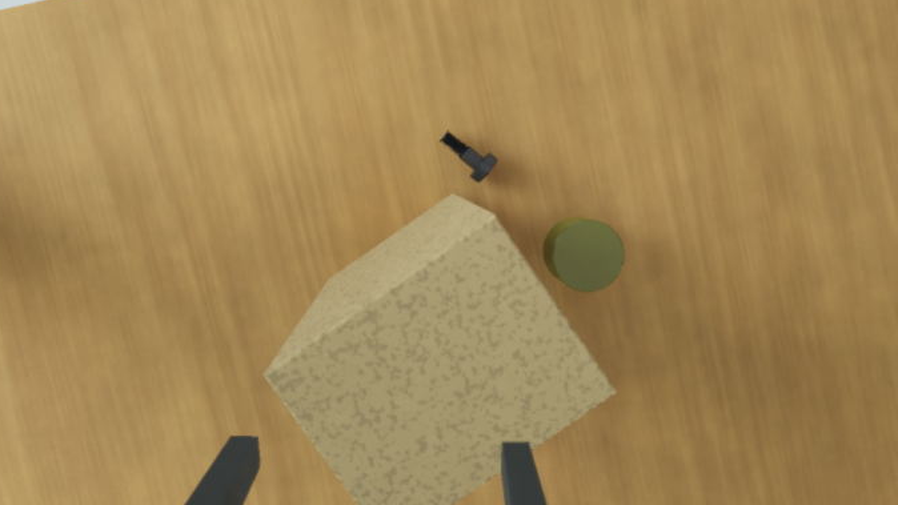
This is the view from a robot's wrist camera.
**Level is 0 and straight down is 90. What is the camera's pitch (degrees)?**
81

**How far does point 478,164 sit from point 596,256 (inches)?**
3.4

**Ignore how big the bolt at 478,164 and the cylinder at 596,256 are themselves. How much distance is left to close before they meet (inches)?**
2.1

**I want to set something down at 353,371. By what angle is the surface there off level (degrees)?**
0

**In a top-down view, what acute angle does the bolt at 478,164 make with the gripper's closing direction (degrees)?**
39

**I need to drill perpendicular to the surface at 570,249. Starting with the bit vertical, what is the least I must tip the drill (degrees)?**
0

